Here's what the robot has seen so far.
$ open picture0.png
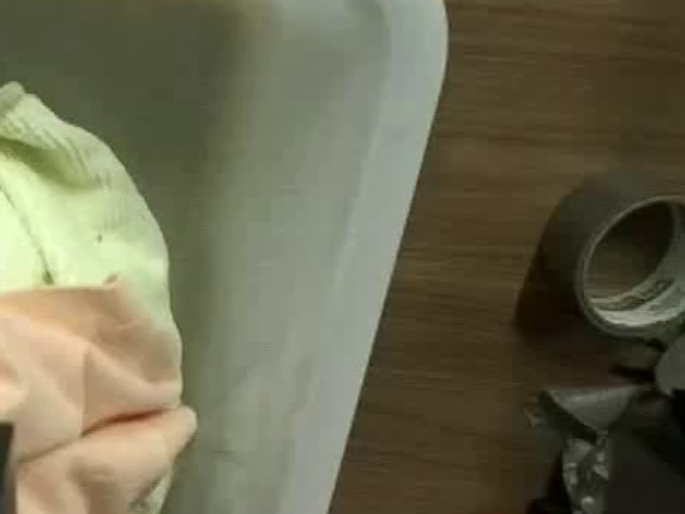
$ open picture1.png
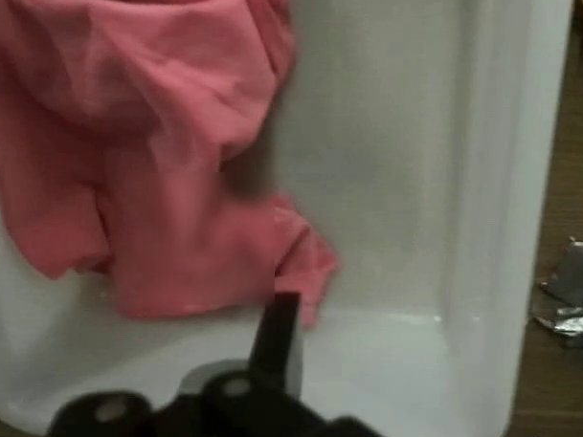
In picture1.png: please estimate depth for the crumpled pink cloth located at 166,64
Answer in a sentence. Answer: The photo places the crumpled pink cloth located at 166,64 at a depth of 28.5 cm.
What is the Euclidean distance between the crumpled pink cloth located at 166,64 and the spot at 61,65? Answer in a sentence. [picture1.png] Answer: The estimated distance from the spot at 61,65 to the crumpled pink cloth located at 166,64 is 6.2 cm.
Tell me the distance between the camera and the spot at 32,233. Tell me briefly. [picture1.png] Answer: The camera depth at the spot at 32,233 is 36.4 cm.
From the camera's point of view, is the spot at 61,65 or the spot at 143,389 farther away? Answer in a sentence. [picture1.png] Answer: Of the spot at 143,389 and the spot at 61,65, the one farther from the camera is the spot at 143,389.
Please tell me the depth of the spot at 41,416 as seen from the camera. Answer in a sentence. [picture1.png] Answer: From where the picture was taken, the spot at 41,416 is about 37.6 cm away.
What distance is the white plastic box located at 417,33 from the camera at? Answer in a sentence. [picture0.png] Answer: The distance from the camera to the white plastic box located at 417,33 is 27.4 cm.
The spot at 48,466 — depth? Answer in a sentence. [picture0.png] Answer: The spot at 48,466 has a depth from the camera of 27.4 cm.
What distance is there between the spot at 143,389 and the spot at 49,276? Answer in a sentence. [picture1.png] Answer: The spot at 143,389 and the spot at 49,276 are 7.8 cm apart.
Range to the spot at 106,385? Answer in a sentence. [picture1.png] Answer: The z-distance from the camera to the spot at 106,385 is 39.3 cm.
